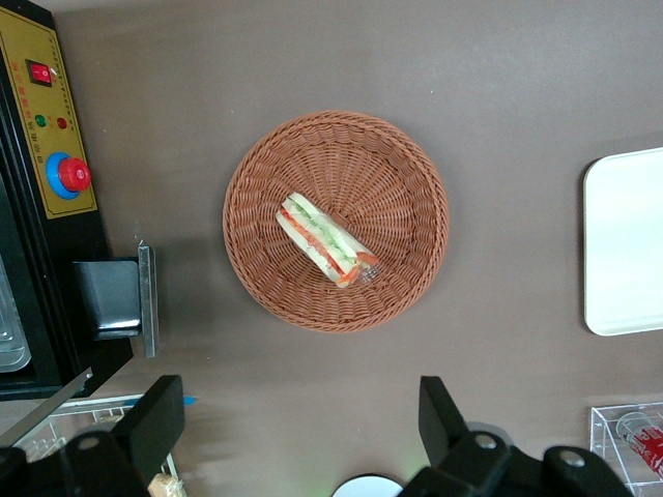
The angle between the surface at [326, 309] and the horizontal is 51 deg.
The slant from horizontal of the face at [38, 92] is 89 deg.
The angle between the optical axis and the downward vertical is 15 deg.
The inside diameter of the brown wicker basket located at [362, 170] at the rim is 0.272 meters.
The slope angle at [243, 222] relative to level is 60 deg.
